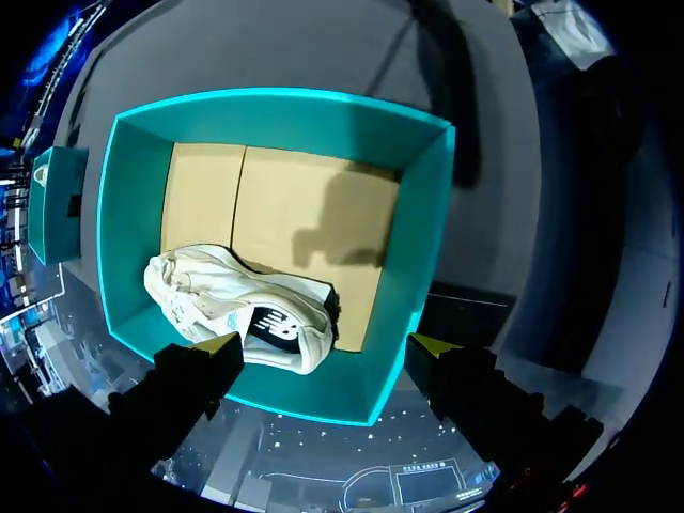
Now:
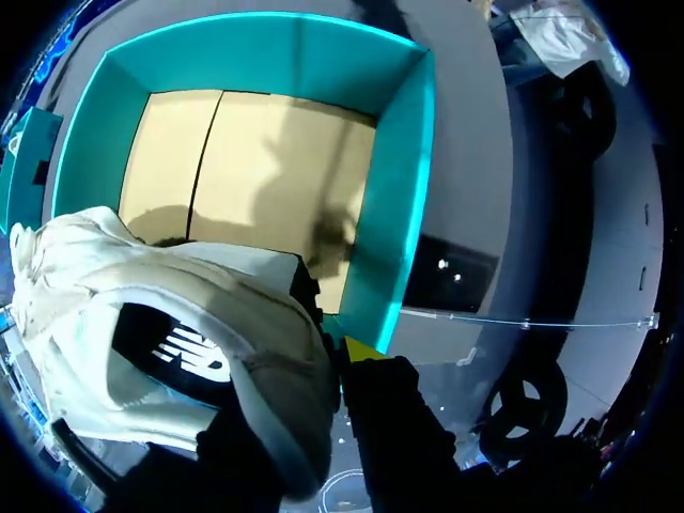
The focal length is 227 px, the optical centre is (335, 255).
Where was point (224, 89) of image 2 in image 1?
[248, 144]
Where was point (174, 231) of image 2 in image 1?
hidden
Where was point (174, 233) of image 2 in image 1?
hidden
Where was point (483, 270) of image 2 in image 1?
[500, 308]
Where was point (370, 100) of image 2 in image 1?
[393, 159]
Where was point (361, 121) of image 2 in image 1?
[385, 176]
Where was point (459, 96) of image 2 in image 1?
[486, 130]
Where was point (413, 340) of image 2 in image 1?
hidden
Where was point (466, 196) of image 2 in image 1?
[488, 241]
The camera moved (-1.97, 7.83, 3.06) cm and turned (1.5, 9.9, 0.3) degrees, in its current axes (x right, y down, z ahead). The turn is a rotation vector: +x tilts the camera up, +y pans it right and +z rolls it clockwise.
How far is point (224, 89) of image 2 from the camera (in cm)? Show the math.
Same point in image 1: (248, 144)
Lens distortion: too large to triangulate
Estimated depth: about 21.5 cm
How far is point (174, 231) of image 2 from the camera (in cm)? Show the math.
Same point in image 1: hidden, so can't triangulate
Estimated depth: about 24.0 cm
